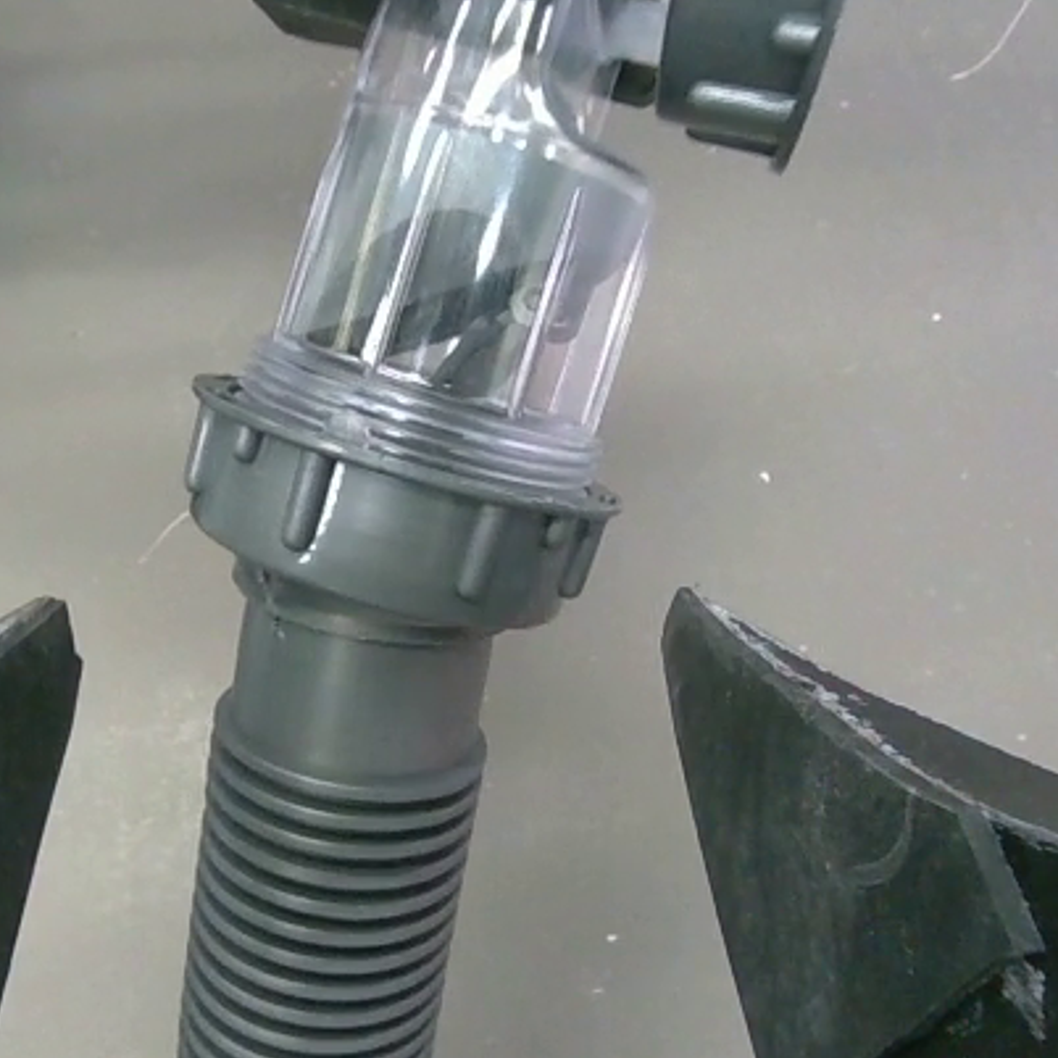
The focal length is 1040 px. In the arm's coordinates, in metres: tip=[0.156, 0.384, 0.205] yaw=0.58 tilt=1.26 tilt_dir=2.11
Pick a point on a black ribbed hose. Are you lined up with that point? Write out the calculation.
Black ribbed hose: pixel (343, 775)
Where the gripper would land if lowered straight down: (374, 619)
Offset right in the image ≈ -0.003 m
Offset up in the image ≈ -0.021 m
Image right, in the arm's axes = (cos(yaw), sin(yaw)) = (cos(0.58), sin(0.58)) = (0.836, 0.548)
Image up, in the arm's axes = (-sin(yaw), cos(yaw)) = (-0.548, 0.836)
Move = offset right · image right + offset up · image up = -0.003 · (0.836, 0.548) + (-0.021) · (-0.548, 0.836) = (0.009, -0.019) m
Goal = tip + move = (0.156, 0.384) + (0.009, -0.019) = (0.165, 0.365) m
Length of the move = √(0.009² + (-0.019)²) = 0.021 m
Lined up (within 0.02 m)? 0.021 ≥ 0.02, so no
